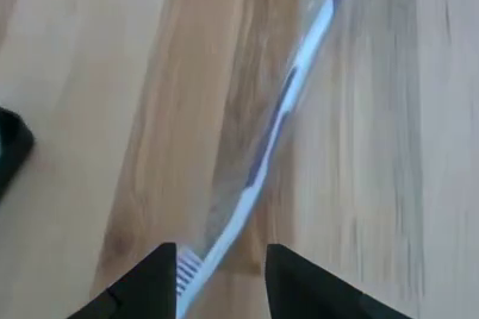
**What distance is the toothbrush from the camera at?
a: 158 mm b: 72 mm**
a

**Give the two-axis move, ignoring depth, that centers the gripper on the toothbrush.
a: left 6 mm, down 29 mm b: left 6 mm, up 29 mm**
a

